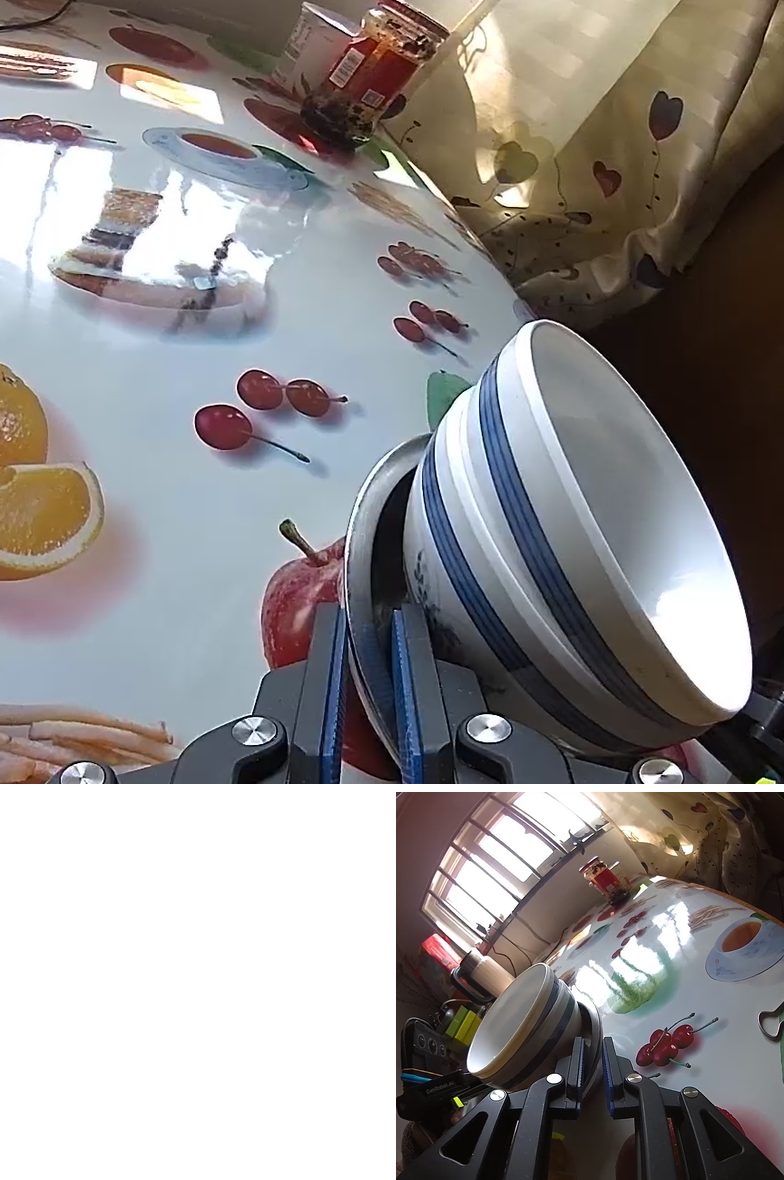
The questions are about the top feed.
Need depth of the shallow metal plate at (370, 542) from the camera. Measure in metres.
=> Somewhere near 0.12 m.
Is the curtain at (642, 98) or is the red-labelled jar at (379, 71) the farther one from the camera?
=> The curtain, it's more distant.
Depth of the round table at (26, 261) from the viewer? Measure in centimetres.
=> Somewhere near 17 cm.
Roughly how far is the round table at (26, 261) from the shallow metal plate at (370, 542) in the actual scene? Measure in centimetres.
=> Around 16 cm, point to point.
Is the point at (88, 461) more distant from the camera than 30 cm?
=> no
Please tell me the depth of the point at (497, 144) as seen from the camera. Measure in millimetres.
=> The camera is 587 mm from the point at (497, 144).
